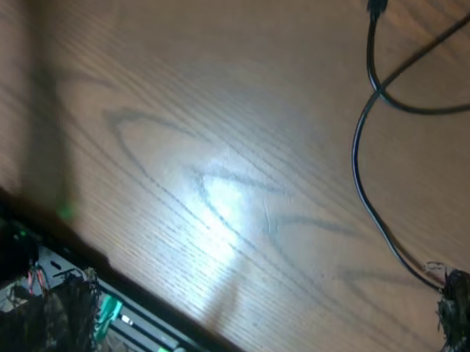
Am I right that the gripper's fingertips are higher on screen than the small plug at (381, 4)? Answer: No.
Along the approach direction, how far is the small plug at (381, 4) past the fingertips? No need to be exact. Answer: Close to 272 mm.
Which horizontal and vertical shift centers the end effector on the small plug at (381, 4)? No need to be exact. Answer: Just 106 mm to the right and 84 mm up.
